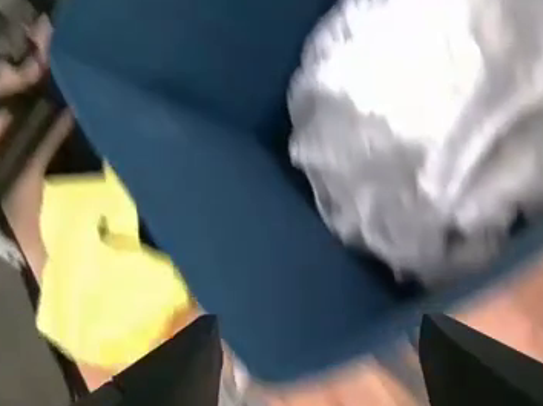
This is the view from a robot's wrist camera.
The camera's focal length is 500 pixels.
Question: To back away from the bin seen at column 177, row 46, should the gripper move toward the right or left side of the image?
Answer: right

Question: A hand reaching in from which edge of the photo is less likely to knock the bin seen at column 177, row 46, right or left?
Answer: right

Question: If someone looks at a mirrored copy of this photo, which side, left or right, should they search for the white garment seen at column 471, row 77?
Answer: left

